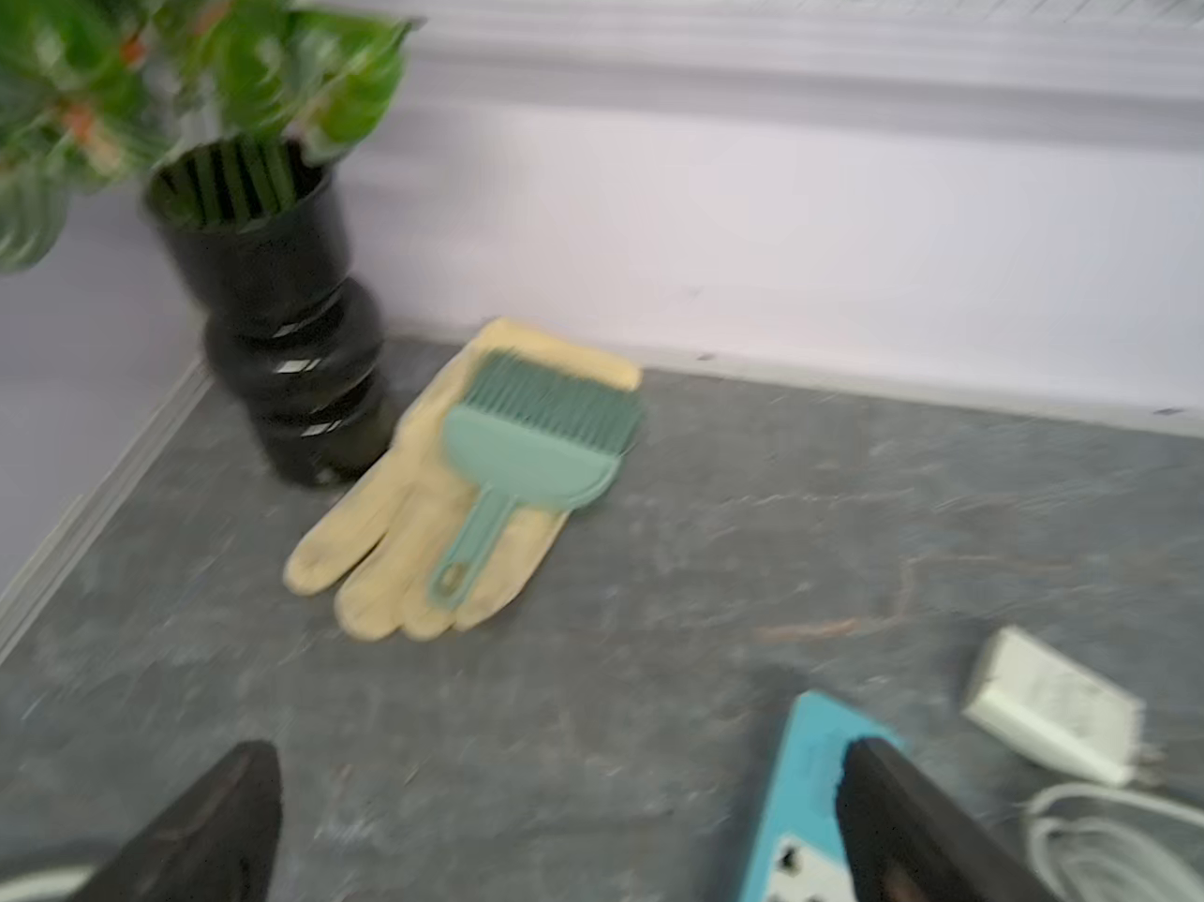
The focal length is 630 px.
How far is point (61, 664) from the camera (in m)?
0.34
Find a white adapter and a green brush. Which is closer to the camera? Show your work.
White adapter: at (1047, 705), depth ≈ 30.3 cm
Green brush: at (542, 429), depth ≈ 42.1 cm
Comparison: 30.3 < 42.1
Closer to the camera: white adapter
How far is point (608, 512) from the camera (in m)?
0.40
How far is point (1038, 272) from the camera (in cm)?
42.6
